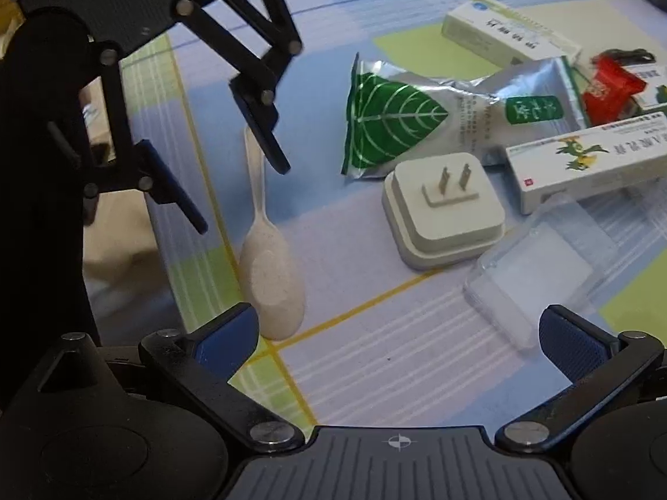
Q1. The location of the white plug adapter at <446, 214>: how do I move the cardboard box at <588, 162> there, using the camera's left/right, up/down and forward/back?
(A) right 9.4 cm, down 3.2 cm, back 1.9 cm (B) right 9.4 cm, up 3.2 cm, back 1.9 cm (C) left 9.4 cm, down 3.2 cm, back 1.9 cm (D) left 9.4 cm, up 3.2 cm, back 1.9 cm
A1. (C) left 9.4 cm, down 3.2 cm, back 1.9 cm

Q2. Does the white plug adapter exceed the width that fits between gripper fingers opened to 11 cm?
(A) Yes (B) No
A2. (B) No

